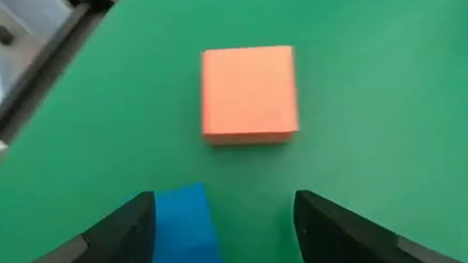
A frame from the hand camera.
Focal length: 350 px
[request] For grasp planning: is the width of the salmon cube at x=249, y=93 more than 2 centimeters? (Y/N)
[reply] Y.
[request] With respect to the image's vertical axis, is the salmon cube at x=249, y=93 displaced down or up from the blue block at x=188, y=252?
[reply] up
